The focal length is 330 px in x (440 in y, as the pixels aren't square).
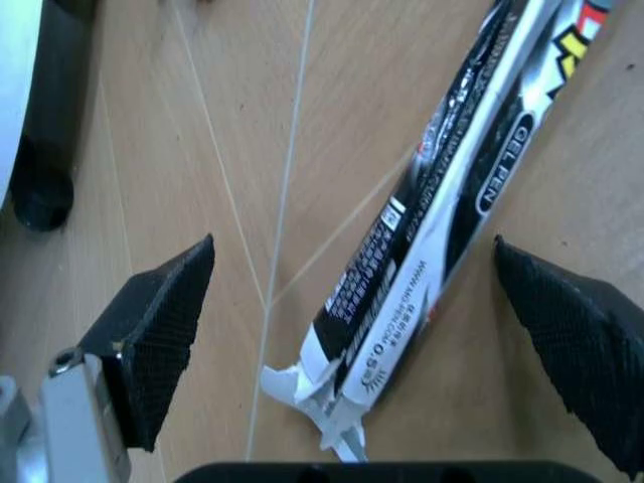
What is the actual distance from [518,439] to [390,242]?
7.5cm

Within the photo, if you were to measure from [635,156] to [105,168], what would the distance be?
43.6cm

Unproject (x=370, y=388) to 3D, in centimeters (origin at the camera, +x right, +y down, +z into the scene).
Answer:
(2.2, 4.5, 13.6)

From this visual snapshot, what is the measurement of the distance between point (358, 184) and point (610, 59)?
0.341ft

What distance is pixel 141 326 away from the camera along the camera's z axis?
7.6 centimetres

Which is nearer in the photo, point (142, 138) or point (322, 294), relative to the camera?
point (322, 294)

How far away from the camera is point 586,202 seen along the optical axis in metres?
0.116

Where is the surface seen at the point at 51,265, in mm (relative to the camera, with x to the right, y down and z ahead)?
(-381, 24, 463)

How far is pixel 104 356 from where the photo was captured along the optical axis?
6.9 cm

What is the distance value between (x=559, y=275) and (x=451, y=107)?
5.7 centimetres

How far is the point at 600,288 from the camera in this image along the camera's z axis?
8.2 cm

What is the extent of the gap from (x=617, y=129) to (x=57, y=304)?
566 mm

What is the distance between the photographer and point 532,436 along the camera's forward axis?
0.120 meters

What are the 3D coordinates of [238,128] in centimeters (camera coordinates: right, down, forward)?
(-5.6, -6.2, 23.3)

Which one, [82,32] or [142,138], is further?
[82,32]

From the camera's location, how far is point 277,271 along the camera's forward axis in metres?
0.203

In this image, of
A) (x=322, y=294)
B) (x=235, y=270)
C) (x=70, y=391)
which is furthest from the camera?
(x=235, y=270)

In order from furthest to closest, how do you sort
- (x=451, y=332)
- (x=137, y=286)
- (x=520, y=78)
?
(x=451, y=332) → (x=520, y=78) → (x=137, y=286)

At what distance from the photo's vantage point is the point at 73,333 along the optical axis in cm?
39.6

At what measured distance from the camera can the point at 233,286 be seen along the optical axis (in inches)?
8.89

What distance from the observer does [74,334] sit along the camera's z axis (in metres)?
0.394

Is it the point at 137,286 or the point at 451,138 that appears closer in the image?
the point at 137,286

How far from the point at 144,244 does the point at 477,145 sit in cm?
28.9
